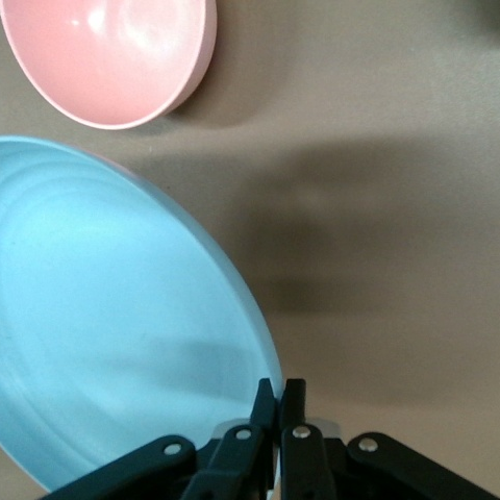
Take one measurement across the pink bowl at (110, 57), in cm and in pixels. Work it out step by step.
True size ≈ 12.0 cm
Edges: (20, 65), (208, 65)
Apparent size = 208 − 20 = 188 px
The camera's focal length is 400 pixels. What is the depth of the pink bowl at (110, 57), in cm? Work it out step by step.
Depth = focal length × true size / apparent size = 400 × 12.0 / 188 = 25.5 cm
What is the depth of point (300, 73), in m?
0.266
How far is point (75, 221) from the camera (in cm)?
16.9
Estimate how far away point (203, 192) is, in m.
0.306
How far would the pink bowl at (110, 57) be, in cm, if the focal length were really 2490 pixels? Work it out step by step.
Depth = focal length × true size / apparent size = 2490 × 12.0 / 188 = 158.9 cm
